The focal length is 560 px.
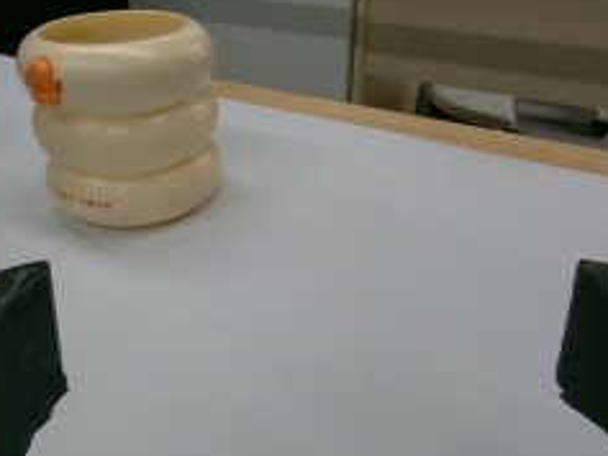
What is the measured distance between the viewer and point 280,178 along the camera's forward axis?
36.1cm

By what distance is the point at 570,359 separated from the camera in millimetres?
95

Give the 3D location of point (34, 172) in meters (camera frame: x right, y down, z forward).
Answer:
(-0.181, -0.037, 0.361)

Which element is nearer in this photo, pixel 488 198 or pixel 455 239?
pixel 455 239

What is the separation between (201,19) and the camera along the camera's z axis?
5.452 ft

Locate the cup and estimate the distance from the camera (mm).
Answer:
(119, 114), 271 mm

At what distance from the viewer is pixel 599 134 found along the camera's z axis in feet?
6.432

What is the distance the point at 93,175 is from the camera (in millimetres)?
286

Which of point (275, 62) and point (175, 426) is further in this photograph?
point (275, 62)

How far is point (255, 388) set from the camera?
0.693 ft

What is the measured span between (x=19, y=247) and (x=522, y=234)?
0.269 metres

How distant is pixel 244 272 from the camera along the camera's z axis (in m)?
0.274

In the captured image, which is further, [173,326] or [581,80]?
[581,80]

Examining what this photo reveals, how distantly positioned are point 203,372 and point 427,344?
92mm

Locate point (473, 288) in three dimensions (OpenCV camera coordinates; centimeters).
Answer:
(7.9, 2.9, 26.7)

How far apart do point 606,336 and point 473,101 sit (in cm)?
200.5

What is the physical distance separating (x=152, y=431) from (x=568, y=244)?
0.748 ft

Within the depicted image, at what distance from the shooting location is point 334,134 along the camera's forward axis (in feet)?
1.394
